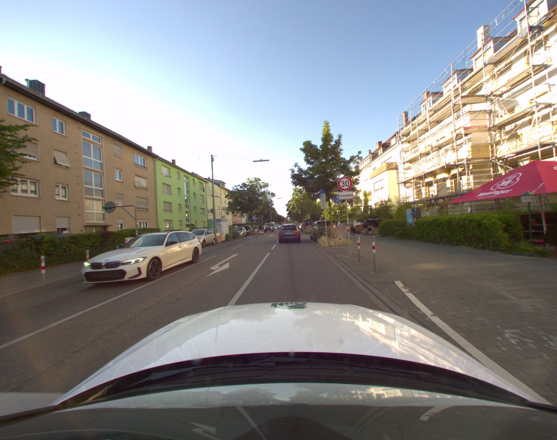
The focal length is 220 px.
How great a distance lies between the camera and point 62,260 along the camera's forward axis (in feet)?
37.0

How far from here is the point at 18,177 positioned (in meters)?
16.0

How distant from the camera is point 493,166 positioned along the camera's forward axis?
47.4 feet

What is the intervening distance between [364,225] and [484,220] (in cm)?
1406

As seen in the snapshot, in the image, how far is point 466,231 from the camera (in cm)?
801

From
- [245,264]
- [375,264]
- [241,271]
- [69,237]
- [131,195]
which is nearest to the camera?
[375,264]

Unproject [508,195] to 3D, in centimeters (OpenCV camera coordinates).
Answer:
(774, -81, 706)

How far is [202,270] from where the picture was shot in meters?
7.37

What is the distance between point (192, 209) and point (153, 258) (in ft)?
125

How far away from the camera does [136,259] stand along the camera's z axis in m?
6.58

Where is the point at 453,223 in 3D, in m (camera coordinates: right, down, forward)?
(7.09, 0.13, 8.59)

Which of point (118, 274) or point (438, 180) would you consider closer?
point (118, 274)

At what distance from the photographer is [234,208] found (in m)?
40.0

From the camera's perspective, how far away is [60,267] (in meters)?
10.7

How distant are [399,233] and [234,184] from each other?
1384 inches

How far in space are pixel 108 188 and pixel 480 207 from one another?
33.0 m

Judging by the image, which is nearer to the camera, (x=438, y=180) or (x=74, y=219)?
(x=438, y=180)

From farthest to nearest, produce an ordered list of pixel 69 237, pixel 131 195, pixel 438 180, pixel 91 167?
pixel 131 195 → pixel 91 167 → pixel 438 180 → pixel 69 237

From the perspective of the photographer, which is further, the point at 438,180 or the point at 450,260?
the point at 438,180

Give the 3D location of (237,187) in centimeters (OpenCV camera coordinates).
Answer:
(-805, -632, 4358)

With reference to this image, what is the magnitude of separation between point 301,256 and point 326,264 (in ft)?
7.16

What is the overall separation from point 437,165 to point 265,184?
29.4 meters

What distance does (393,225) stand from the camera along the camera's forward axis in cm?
1378
